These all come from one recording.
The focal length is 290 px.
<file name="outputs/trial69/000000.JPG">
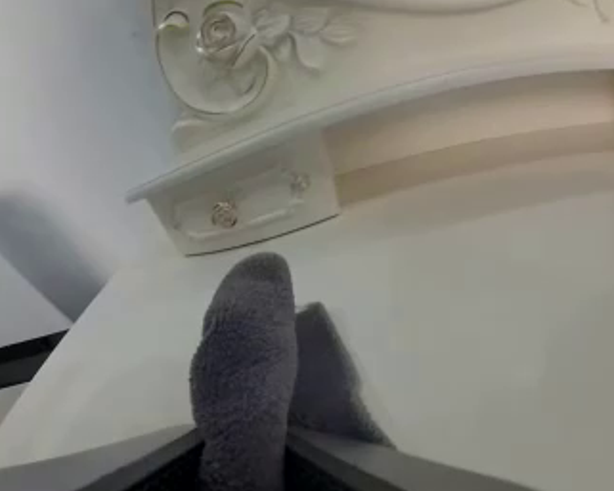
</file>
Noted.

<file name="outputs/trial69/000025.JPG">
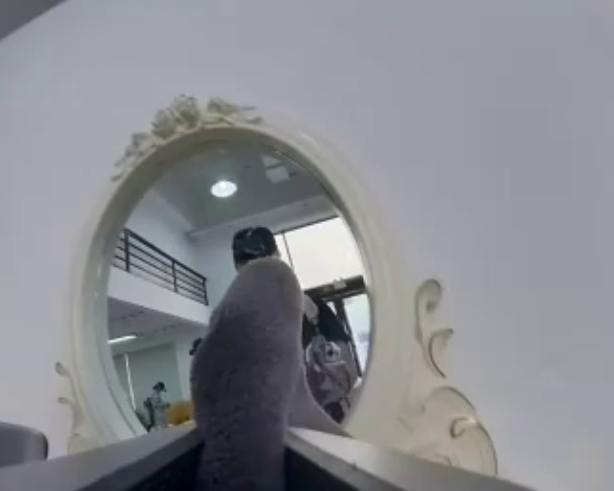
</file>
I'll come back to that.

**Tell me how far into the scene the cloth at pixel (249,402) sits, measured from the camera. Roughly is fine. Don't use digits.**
eight centimetres

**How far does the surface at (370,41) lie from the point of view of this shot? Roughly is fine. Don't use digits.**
fifty-four centimetres

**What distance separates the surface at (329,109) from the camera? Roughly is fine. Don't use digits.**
forty-eight centimetres

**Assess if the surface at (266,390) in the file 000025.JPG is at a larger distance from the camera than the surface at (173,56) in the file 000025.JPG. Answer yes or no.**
no

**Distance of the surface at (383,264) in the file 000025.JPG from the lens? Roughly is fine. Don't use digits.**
thirty-seven centimetres

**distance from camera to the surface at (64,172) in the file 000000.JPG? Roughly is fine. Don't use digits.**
thirty-nine centimetres

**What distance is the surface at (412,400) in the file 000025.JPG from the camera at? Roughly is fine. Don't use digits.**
thirty-two centimetres

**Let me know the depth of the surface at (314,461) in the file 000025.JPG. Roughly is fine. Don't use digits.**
seven centimetres

